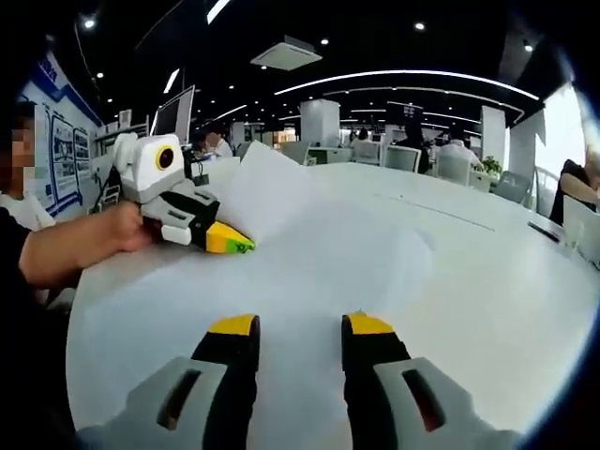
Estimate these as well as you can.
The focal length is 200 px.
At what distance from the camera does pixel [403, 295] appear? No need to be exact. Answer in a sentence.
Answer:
Seen from the camera, pixel [403, 295] lies at a depth of 14 cm.
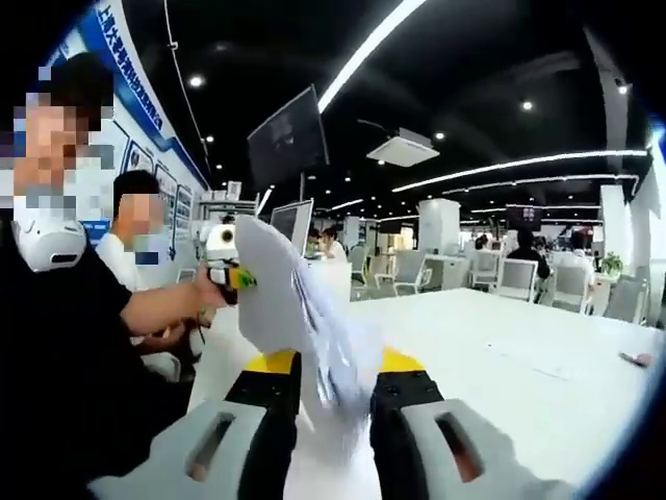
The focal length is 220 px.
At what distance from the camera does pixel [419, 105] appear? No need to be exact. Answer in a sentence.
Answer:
Seen from the camera, pixel [419, 105] lies at a depth of 233 cm.
